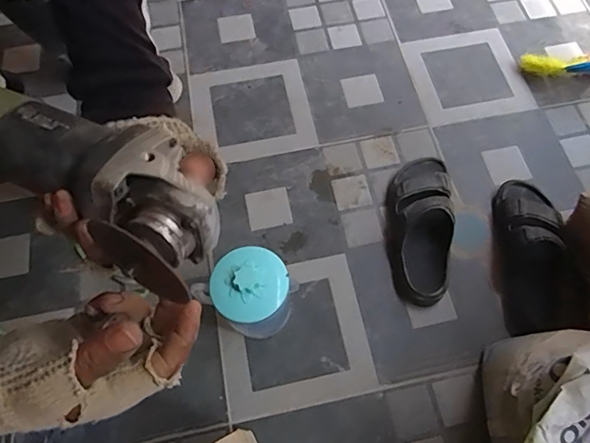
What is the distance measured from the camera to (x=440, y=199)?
863 millimetres

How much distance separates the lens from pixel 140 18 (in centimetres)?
36.9

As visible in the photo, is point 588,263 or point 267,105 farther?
point 267,105

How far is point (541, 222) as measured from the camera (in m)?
0.844

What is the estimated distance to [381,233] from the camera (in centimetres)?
92.5

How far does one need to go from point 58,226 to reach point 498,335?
749mm

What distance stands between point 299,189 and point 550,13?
85.2 cm

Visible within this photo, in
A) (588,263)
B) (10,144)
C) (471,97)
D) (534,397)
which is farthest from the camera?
(471,97)

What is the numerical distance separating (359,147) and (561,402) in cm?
64.5

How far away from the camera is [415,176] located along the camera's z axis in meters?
0.933

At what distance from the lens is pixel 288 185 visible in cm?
99.0

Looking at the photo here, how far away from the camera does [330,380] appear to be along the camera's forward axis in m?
0.819

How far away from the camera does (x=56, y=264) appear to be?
931 mm

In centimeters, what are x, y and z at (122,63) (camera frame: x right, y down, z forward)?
(-12.8, -11.8, 36.4)

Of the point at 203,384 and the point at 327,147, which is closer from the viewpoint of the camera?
the point at 203,384

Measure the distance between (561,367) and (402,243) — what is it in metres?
0.370

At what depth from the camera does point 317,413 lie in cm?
80.1

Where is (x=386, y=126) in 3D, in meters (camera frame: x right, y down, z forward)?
(0.205, -0.212, 1.055)

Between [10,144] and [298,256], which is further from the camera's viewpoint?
[298,256]

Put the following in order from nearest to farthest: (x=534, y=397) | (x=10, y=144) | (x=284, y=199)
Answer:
(x=10, y=144) < (x=534, y=397) < (x=284, y=199)

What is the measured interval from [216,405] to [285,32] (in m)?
0.887

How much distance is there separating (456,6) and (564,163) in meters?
0.507

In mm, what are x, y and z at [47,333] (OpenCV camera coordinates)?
(-169, 77, 337)
